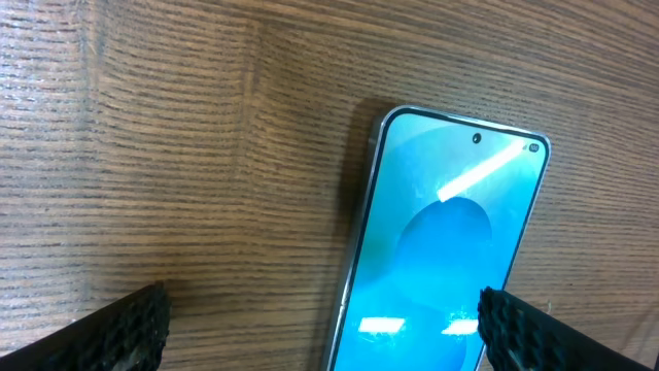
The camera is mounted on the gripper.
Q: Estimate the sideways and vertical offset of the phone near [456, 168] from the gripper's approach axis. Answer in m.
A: Right: 0.043 m, up: 0.029 m.
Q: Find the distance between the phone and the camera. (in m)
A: 0.111 m.
